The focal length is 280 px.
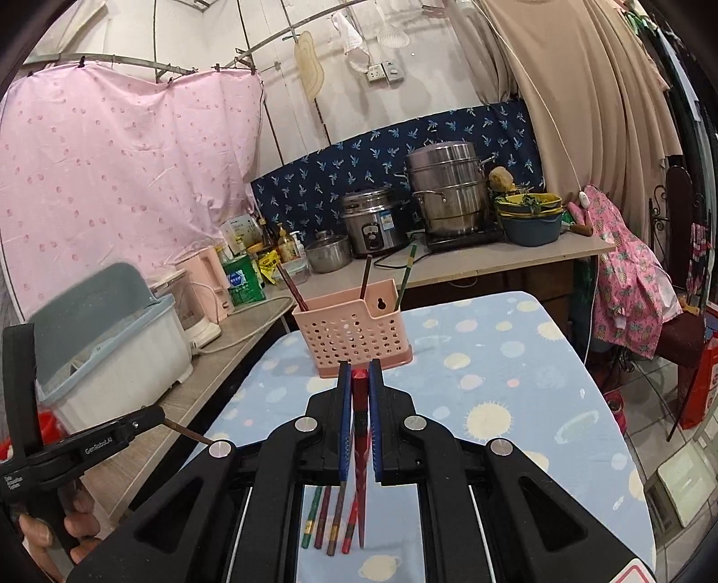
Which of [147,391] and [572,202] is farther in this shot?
[572,202]

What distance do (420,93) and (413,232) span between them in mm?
736

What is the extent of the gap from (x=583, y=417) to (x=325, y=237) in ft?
3.380

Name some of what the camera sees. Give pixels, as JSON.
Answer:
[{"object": "red chopstick", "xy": [359, 443]}]

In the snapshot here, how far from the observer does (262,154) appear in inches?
52.83

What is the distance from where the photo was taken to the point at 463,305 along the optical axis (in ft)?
2.055

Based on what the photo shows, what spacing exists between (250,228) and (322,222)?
380mm

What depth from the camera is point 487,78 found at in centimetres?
88.8

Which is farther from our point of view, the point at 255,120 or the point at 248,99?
the point at 255,120

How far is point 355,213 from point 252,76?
1.045 meters

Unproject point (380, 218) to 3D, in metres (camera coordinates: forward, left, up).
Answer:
(1.022, -0.073, 0.313)

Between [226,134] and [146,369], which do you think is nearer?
[146,369]

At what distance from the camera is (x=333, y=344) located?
49.9cm

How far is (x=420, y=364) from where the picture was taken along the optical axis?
0.482 m

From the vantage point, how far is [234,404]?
1.701 feet

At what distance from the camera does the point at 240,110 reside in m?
1.092

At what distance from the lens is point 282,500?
0.045 meters

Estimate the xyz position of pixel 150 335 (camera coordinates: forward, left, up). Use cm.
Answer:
(44.3, 42.8, -6.9)
